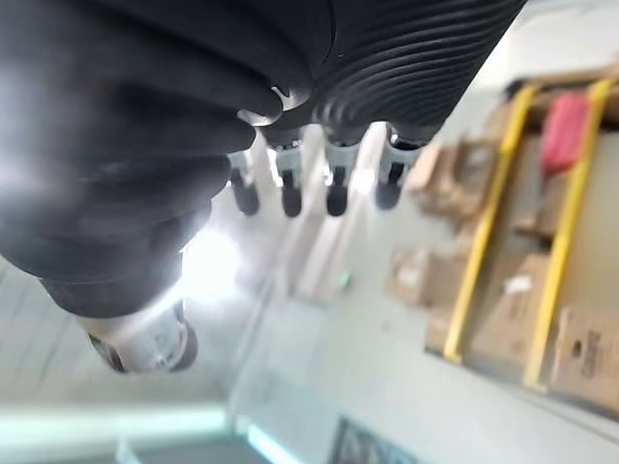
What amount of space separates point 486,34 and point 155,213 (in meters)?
0.090

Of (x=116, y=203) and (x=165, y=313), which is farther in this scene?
(x=165, y=313)

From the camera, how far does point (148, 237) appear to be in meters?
0.085

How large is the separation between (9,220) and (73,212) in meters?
0.014

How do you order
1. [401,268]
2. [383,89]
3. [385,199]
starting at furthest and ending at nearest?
[401,268]
[385,199]
[383,89]

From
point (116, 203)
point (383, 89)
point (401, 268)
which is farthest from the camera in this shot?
point (401, 268)

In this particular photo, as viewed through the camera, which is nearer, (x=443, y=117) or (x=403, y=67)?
(x=403, y=67)

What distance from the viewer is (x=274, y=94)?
0.261 feet

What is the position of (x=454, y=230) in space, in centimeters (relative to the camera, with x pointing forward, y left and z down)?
(173.4, -79.5, -0.4)

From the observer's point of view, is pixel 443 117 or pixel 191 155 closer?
pixel 191 155

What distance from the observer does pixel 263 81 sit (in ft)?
0.238

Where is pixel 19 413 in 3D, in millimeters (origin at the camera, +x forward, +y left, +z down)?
(1486, 1531, 959)

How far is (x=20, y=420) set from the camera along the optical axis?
1.490m

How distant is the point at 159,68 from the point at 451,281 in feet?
5.598

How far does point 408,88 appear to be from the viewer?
0.091 meters

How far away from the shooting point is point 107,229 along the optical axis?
0.068m

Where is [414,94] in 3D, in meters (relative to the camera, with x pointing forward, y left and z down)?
(0.095, -0.031, -0.040)

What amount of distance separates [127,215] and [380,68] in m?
0.071

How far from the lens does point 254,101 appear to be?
0.245ft

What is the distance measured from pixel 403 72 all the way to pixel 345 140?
0.056 metres

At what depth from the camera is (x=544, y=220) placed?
139.5 cm

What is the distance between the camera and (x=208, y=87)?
6.1 cm

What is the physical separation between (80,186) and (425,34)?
0.240 ft
